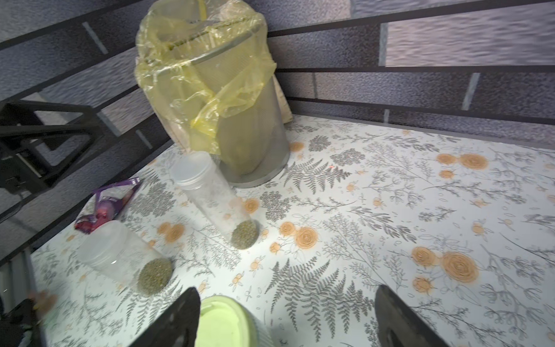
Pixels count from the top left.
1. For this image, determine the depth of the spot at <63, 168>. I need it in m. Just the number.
0.245
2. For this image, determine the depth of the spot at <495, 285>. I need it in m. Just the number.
0.248
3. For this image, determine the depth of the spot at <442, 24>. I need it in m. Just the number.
0.378
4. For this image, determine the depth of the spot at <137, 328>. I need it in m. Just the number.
0.341
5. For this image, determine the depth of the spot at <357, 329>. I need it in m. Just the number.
0.259
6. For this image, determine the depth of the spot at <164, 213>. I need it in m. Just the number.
0.518
